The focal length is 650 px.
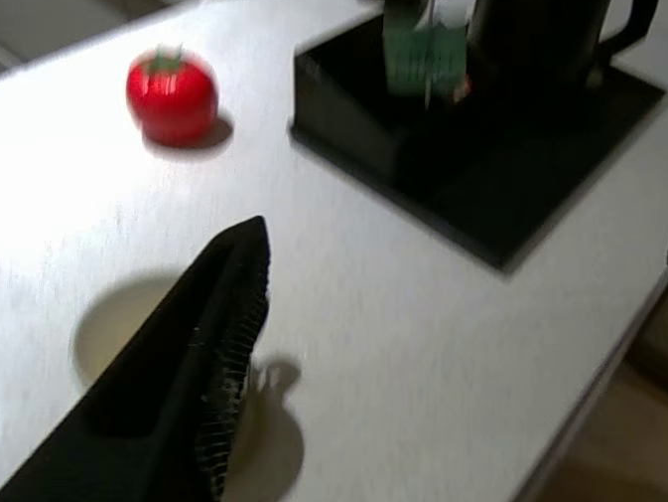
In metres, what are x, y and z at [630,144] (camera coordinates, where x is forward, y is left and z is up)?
(0.635, -0.307, 0.110)

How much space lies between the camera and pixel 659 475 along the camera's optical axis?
48.55 inches

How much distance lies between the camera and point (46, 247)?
52.3 centimetres

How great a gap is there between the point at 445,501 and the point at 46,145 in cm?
45.2

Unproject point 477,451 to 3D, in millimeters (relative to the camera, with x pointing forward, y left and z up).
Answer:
(416, -96, -133)

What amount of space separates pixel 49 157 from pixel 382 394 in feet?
1.17

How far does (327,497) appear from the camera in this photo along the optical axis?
0.40 metres

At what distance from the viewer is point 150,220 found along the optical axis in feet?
1.79

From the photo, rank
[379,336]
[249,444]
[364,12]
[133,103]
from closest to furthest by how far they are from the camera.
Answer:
[249,444], [379,336], [133,103], [364,12]

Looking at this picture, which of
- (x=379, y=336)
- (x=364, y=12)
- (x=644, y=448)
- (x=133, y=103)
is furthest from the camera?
(x=644, y=448)

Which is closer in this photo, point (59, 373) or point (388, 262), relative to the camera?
point (59, 373)

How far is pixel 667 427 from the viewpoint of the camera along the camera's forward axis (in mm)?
1302

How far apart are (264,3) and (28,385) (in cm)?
51.6

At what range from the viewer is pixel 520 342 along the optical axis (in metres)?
0.47

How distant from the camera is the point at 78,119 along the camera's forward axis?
24.61 inches

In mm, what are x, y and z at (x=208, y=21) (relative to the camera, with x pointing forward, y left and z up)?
(748, 134, 254)

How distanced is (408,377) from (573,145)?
1.029 ft

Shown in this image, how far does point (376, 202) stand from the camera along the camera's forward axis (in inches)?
22.35

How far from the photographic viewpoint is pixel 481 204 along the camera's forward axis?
22.08 inches

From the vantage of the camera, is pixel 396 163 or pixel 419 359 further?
pixel 396 163

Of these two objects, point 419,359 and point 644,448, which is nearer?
point 419,359

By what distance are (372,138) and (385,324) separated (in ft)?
0.51

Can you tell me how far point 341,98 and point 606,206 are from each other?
0.859 ft
